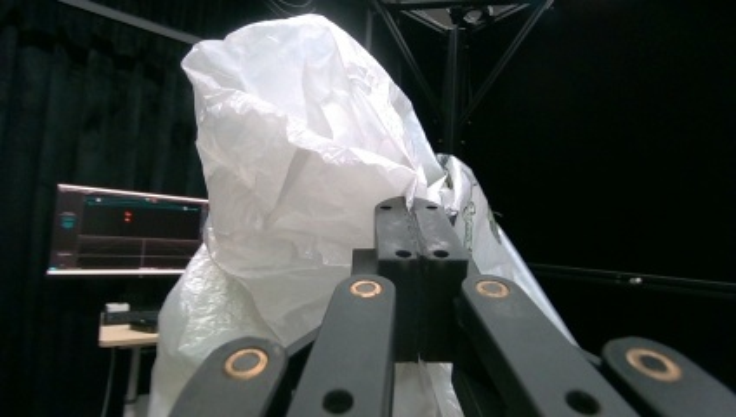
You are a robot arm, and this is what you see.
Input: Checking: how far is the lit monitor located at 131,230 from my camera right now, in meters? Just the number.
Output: 1.57
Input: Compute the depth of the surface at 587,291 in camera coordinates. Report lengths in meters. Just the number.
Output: 1.15
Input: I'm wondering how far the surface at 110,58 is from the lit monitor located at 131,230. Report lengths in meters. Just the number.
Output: 0.86
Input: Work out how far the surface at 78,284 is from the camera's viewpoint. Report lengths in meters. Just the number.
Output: 1.64
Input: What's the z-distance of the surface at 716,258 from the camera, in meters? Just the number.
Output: 0.92
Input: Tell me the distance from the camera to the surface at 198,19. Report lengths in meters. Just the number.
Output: 2.03
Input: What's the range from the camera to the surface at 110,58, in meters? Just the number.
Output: 1.78
